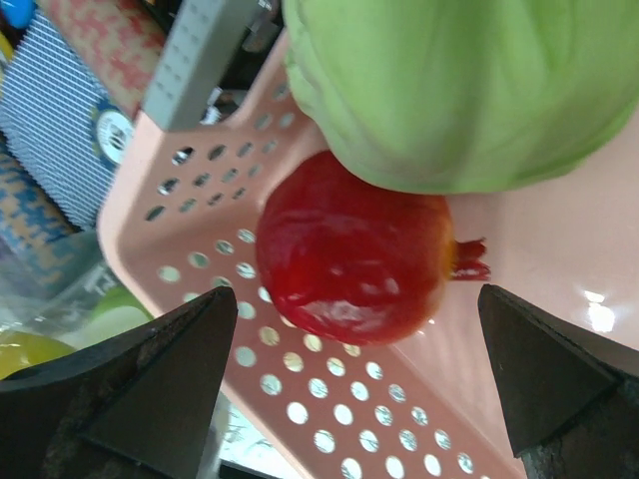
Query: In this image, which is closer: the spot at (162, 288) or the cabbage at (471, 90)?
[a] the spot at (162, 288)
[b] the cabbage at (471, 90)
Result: b
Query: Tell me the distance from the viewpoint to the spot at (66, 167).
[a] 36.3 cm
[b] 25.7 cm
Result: b
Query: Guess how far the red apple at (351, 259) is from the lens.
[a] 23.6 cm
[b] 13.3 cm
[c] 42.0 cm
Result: b
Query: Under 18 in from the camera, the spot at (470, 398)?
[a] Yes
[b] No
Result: a
